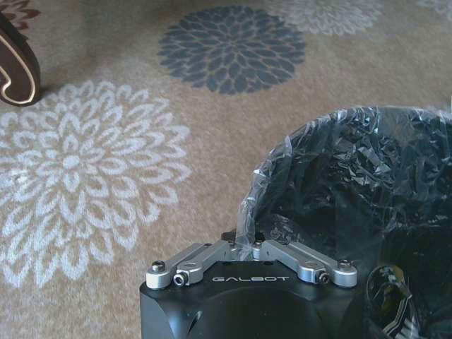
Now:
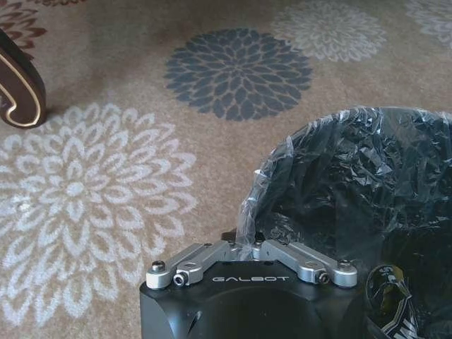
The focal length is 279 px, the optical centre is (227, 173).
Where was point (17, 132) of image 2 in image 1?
[13, 109]
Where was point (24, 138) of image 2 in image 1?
[20, 115]
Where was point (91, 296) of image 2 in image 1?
[88, 260]
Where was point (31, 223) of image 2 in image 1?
[29, 194]
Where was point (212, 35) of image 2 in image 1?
[205, 13]
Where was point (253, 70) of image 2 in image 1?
[246, 46]
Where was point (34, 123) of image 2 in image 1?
[30, 100]
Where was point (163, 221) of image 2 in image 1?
[157, 190]
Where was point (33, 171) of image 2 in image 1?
[30, 145]
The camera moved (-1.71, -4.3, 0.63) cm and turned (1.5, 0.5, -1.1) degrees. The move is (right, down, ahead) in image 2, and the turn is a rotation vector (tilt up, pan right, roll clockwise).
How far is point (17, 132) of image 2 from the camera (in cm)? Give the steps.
Match in image 1: (13, 109)
Lens distortion: small
With the camera's turn undone = (13, 109) rotated by (-1.5, -0.5, 1.1) degrees = (12, 112)
Parallax in y = 112 - 132 = -20 px
Pixels from centre = 112 - 173 = -61 px
Depth = (focal length * move down - pixels from centre * move ahead) / parallax = (279 * (-4.3) - (-61) * 0.63) / (-20) = (-1199.7 - (-38.43)) / (-20) = -1161.27 / (-20) = 58.1 cm
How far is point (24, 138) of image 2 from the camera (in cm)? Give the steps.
Match in image 1: (20, 115)
Lens distortion: small
With the camera's turn undone = (20, 115) rotated by (-1.5, -0.5, 1.1) degrees = (18, 118)
Parallax in y = 118 - 138 = -20 px
Pixels from centre = 118 - 173 = -55 px
Depth = (focal length * move down - pixels from centre * move ahead) / parallax = (279 * (-4.3) - (-55) * 0.63) / (-20) = (-1199.7 - (-34.65)) / (-20) = -1165.05 / (-20) = 58.3 cm
